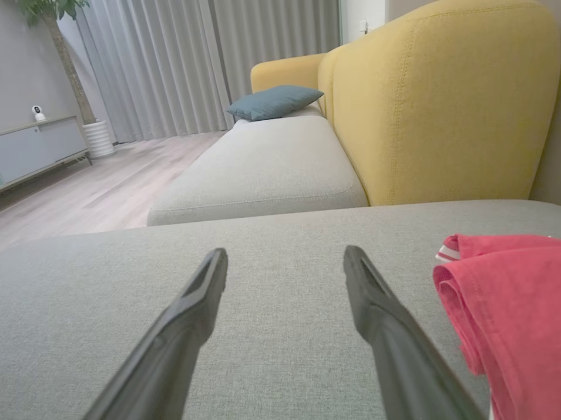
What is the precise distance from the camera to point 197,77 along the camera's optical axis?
3.620 meters

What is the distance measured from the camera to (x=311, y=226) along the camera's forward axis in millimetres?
441

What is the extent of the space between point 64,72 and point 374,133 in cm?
378.7

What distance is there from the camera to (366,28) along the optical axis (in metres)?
2.024

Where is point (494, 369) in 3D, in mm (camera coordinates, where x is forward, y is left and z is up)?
(161, -128, -95)

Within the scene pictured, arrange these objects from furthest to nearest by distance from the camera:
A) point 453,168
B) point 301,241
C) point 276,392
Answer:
point 453,168, point 301,241, point 276,392

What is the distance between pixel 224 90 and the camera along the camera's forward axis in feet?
11.972

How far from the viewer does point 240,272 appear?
348 mm

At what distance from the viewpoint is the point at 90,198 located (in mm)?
1985

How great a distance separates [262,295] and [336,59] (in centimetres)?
151.0

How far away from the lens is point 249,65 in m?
3.551

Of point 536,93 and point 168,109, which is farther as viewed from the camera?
point 168,109

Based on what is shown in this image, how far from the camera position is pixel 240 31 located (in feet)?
11.182

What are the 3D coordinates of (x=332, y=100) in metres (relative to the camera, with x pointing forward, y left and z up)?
(1.596, -0.277, 0.587)

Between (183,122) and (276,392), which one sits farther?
(183,122)

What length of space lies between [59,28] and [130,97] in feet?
3.078

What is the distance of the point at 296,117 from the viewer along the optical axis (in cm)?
160.7

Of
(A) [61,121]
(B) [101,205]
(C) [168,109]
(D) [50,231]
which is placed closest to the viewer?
(D) [50,231]

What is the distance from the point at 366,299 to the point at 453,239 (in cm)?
20.4

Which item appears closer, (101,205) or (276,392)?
(276,392)

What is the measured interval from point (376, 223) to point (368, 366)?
0.239m

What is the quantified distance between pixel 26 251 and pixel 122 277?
0.304 m

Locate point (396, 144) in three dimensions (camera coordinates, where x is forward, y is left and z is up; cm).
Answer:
(56.9, -22.5, 12.7)
